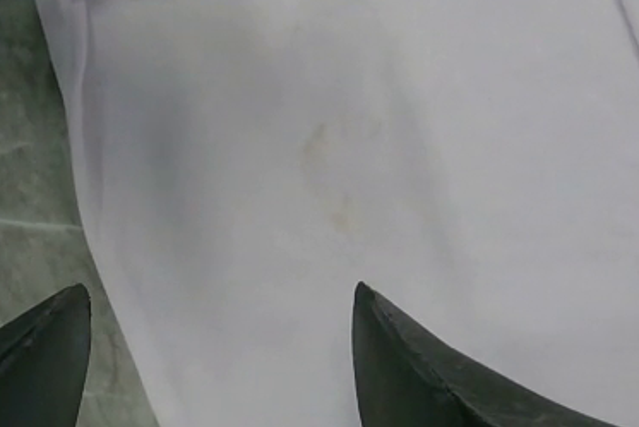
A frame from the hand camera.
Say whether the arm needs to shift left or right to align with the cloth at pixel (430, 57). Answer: right
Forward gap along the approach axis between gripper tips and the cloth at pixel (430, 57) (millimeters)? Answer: 161
